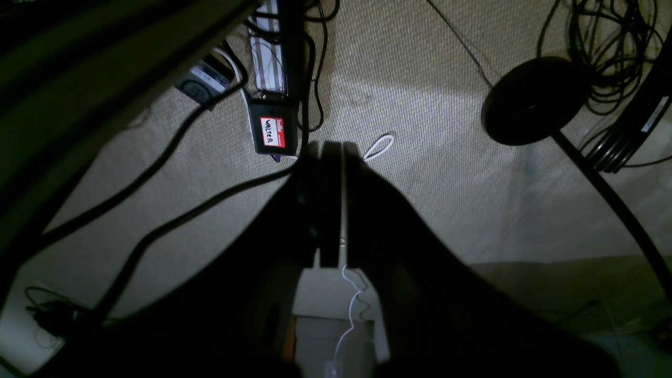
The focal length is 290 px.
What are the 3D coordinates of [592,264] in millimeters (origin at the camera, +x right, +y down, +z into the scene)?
(991, 291, 1105)

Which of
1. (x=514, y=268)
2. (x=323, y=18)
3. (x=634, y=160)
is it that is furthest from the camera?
(x=514, y=268)

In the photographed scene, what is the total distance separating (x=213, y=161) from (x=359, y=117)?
40.7cm

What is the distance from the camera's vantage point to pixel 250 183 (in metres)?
0.828

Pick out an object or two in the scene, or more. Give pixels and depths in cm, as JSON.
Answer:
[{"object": "labelled black box", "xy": [273, 131], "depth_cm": 64.1}]

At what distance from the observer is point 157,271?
1.147m

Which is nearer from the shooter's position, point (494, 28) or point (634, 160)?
point (494, 28)

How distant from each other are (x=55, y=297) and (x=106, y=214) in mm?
768

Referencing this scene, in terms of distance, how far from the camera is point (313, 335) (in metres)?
1.450

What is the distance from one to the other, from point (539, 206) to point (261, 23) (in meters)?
0.914

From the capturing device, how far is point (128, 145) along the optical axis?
737 mm

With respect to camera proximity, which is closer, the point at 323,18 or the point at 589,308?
the point at 323,18

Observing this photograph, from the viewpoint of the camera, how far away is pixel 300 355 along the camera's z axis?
142.2 centimetres

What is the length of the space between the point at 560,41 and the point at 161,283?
4.978 ft

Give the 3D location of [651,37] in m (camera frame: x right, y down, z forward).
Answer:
(0.623, -0.301, 0.556)

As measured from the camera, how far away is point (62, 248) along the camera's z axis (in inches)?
40.61

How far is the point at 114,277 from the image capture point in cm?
117.3

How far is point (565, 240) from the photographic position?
3.297ft
